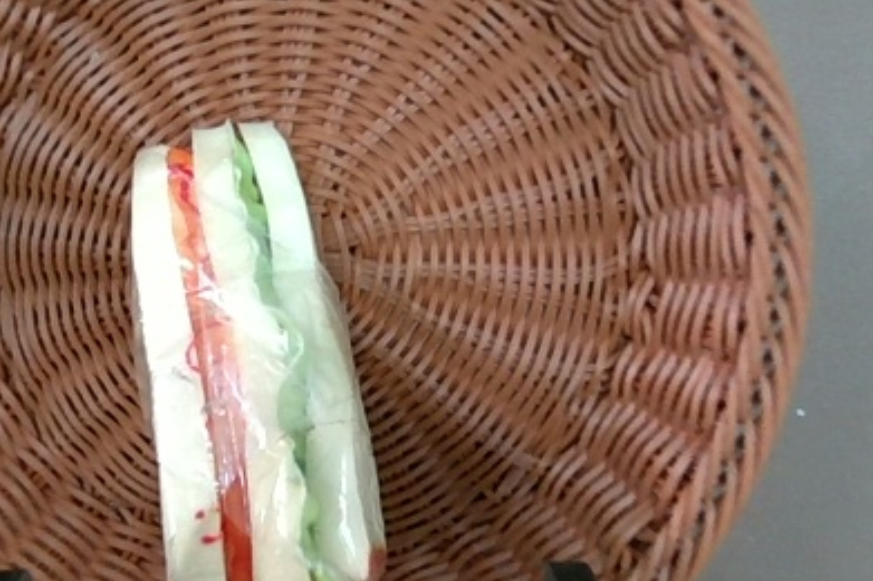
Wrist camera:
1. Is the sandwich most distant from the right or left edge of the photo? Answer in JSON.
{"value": "right"}
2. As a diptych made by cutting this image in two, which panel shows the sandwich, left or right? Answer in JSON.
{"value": "left"}
